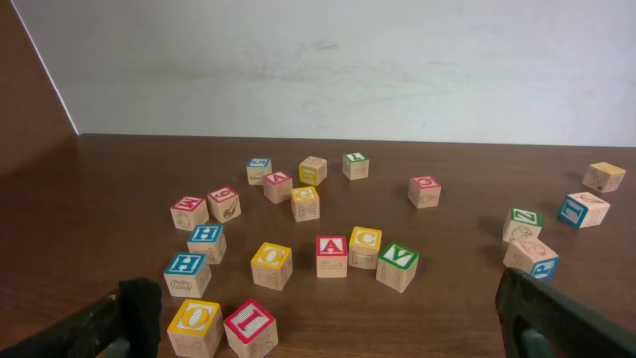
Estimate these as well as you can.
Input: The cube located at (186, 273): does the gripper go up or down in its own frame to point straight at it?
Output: down
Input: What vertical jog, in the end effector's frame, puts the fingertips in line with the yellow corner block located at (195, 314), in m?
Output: down 0.135
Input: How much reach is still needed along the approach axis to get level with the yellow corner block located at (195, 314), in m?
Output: 0.109
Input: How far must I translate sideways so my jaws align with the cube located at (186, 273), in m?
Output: left 0.118
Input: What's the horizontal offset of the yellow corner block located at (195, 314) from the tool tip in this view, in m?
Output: left 0.097
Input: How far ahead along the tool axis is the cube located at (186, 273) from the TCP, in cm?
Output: 15.0
